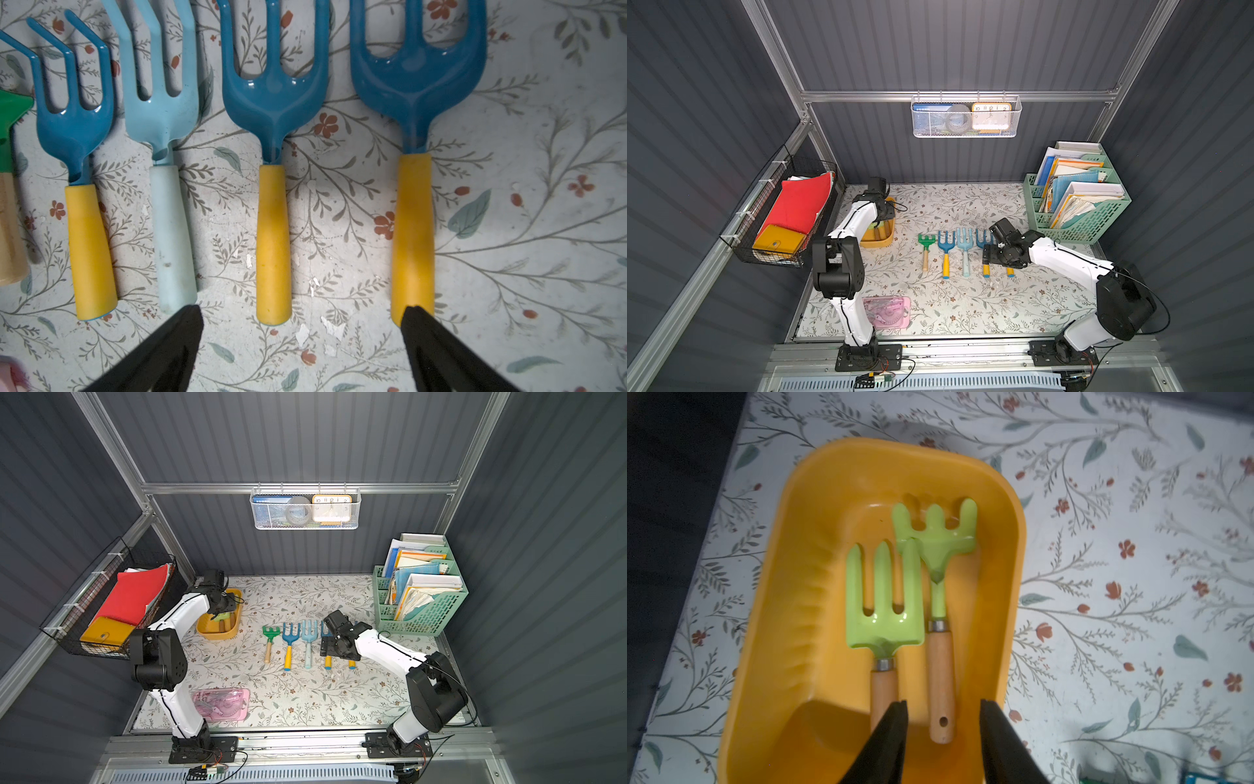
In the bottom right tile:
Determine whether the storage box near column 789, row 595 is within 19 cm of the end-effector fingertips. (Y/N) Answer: Y.
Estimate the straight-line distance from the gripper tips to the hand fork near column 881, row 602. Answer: ~12.2 cm.
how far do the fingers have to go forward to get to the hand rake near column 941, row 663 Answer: ~7.4 cm.
